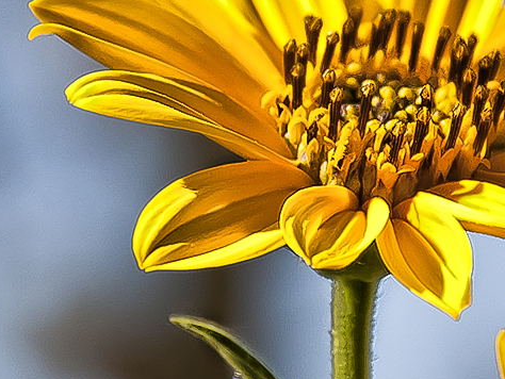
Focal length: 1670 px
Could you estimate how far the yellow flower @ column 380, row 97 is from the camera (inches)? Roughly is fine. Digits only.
5
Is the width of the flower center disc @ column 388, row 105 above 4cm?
No
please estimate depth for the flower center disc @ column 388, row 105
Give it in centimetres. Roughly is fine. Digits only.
12
